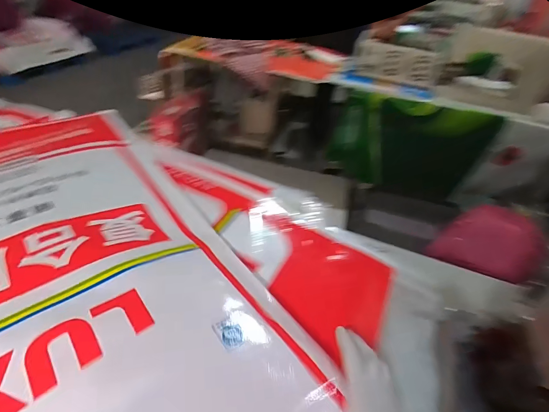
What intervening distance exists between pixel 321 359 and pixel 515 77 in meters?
1.63

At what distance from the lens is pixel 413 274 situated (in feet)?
2.04

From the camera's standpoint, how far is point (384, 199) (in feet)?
6.45

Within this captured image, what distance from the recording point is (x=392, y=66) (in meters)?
1.46

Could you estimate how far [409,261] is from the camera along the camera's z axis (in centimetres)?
63.5

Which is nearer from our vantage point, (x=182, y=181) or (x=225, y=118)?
(x=182, y=181)

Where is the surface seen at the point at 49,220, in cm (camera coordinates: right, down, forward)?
(-35.4, 2.3, 49.9)

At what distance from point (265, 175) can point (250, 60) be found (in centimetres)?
56.8

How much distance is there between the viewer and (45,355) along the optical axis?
1.131ft

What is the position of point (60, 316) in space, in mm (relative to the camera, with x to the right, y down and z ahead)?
(-255, 131, 378)

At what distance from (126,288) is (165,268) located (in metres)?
0.06

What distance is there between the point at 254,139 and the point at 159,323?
4.780 feet

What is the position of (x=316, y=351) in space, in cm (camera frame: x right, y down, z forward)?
(5.3, 18.2, 39.8)

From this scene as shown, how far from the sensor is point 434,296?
0.58 metres

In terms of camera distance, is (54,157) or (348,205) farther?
(348,205)

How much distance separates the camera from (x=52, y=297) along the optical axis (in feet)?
1.31

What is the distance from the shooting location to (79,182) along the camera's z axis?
585 mm

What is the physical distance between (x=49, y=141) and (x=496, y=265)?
114.6cm

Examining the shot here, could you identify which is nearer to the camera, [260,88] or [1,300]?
[1,300]

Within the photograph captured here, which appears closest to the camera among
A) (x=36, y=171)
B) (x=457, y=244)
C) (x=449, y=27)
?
(x=36, y=171)

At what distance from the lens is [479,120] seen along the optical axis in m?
1.37

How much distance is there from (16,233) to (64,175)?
0.16 m

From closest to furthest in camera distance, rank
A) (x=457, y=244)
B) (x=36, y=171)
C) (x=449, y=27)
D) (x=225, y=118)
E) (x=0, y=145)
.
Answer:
(x=36, y=171) → (x=0, y=145) → (x=457, y=244) → (x=449, y=27) → (x=225, y=118)
